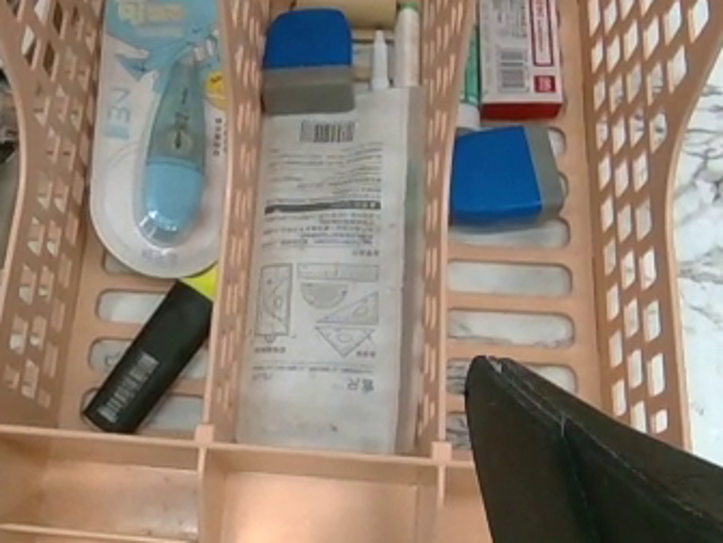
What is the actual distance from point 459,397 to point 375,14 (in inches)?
7.64

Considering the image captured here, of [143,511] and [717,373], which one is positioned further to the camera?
[717,373]

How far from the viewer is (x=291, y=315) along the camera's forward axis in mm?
375

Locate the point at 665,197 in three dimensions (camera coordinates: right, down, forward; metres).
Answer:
(0.109, -0.027, 0.320)

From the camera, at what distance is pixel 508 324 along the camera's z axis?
393mm

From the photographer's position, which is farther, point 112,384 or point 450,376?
point 450,376

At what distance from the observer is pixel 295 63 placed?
40.2cm

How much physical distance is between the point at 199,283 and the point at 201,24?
5.23 inches

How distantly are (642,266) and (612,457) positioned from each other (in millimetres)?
255

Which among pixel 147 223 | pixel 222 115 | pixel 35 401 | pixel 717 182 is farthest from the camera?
pixel 717 182

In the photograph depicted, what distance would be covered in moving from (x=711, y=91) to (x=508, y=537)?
1.203 ft

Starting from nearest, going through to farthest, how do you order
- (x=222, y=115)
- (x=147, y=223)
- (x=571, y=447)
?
(x=571, y=447), (x=147, y=223), (x=222, y=115)

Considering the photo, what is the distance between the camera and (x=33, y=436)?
287 mm

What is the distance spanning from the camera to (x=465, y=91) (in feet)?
1.33

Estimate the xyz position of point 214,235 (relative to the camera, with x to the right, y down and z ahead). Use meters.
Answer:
(-0.067, -0.016, 0.379)

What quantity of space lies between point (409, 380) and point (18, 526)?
16.6 cm

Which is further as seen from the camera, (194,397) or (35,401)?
(194,397)

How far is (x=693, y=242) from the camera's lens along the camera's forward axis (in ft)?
1.35

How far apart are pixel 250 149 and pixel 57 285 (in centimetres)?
10.4

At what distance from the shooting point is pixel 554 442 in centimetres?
11.2

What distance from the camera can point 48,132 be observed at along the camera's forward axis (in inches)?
13.49

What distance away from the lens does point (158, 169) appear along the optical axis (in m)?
0.37

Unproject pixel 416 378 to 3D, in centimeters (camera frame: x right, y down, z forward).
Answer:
(2.2, 4.4, 35.3)
